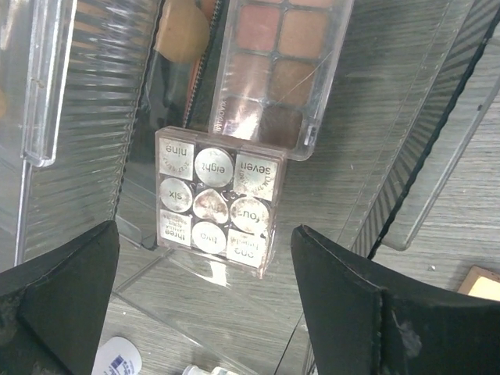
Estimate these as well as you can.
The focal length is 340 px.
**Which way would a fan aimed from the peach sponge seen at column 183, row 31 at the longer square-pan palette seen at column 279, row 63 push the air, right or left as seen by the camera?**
Right.

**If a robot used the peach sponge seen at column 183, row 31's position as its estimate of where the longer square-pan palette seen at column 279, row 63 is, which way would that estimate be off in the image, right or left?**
Left.

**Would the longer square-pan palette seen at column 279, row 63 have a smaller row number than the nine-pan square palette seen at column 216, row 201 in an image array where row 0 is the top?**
Yes.

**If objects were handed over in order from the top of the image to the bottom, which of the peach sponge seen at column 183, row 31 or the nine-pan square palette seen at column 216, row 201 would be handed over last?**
The nine-pan square palette.

